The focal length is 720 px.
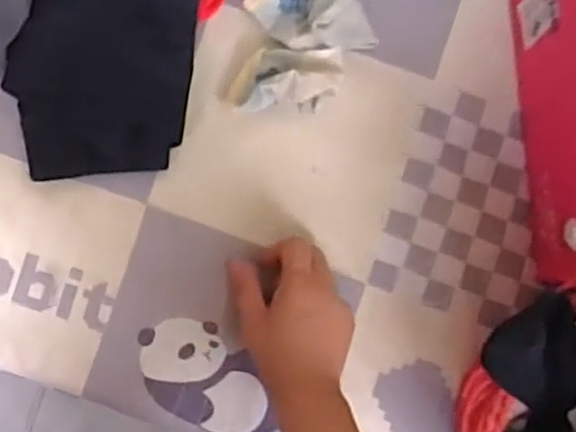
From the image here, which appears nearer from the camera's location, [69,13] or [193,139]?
[69,13]

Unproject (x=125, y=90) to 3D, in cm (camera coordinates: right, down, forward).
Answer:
(-12.2, -9.3, 53.4)

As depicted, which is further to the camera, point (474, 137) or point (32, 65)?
point (474, 137)

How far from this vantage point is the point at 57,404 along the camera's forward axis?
3.111ft

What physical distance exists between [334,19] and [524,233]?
234 mm

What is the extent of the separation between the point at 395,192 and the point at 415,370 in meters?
0.146

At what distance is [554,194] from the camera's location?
24.48 inches

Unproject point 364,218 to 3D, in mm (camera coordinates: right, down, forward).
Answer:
(57, 4, 623)

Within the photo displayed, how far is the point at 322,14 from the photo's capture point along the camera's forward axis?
59.6 cm

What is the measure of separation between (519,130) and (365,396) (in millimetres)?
250

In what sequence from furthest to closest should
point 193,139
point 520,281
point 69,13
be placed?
point 520,281
point 193,139
point 69,13

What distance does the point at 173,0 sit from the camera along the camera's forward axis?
1.760 feet

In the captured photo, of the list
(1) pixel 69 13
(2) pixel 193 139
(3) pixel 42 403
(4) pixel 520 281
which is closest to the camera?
(1) pixel 69 13

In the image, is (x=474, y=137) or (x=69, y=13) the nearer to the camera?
(x=69, y=13)

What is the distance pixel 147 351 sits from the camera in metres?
0.566

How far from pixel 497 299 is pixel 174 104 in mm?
307

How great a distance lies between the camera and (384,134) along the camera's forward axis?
633mm

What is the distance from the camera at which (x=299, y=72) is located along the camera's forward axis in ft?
1.940

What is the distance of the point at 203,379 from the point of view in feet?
1.879

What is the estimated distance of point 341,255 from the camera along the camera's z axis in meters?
0.616

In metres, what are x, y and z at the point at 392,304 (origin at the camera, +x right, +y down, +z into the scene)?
(0.080, 0.074, 0.621)

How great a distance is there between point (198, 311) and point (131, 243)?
0.251 feet

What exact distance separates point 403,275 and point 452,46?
0.632ft
